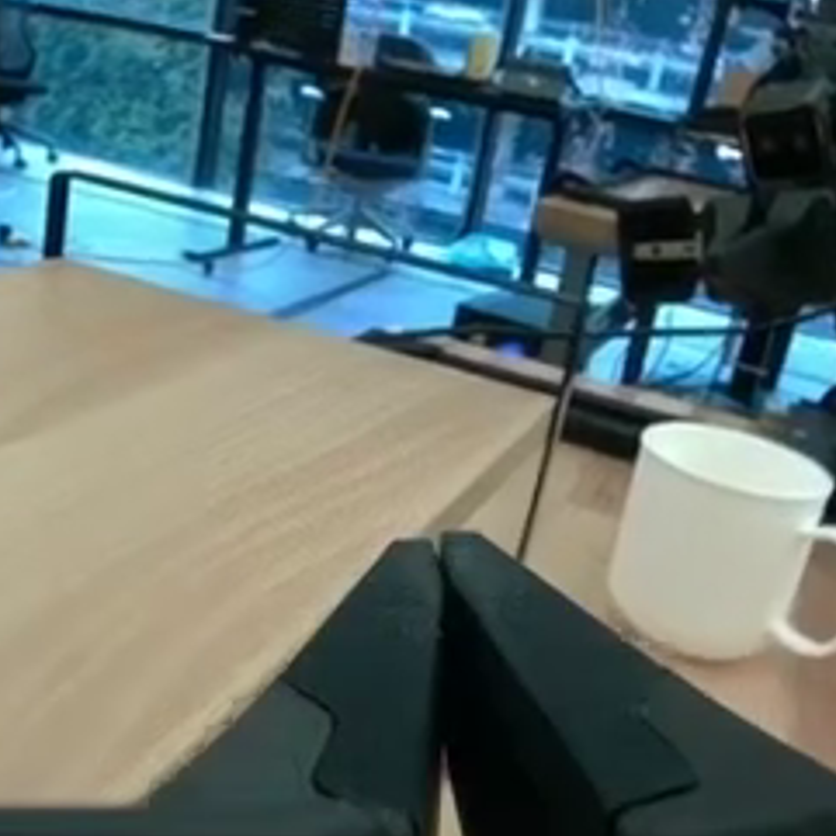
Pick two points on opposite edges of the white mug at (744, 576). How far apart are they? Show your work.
Physical span ≈ 10.4 cm
Edge pixels: (724, 657), (778, 445)
Apparent span = √((778 − 724)² + (657 − 445)²) = 219 px
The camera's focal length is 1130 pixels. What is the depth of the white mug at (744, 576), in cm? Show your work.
Distance = focal length × physical span / apparent span = 1130 × 10.4 / 219 = 53.7 cm
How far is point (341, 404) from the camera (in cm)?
32.9
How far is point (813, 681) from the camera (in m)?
0.524
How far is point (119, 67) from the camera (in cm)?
478.7
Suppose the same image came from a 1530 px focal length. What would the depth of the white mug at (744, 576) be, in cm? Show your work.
Distance = focal length × physical span / apparent span = 1530 × 10.4 / 219 = 72.7 cm
